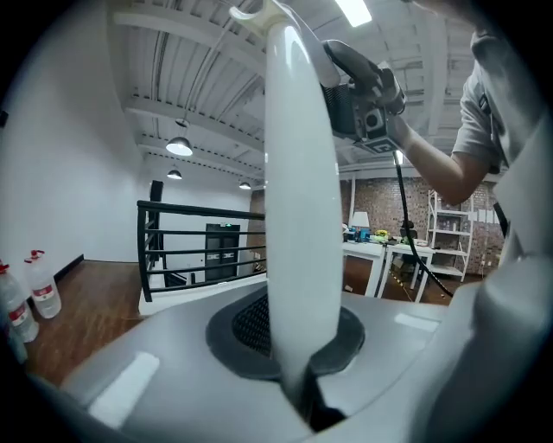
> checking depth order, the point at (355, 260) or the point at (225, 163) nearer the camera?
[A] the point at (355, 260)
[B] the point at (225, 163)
A
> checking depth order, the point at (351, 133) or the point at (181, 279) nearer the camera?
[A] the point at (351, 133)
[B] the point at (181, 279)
A
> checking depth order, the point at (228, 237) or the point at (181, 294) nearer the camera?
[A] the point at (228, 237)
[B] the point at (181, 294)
B
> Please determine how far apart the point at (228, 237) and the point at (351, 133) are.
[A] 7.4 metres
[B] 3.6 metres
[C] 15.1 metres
A
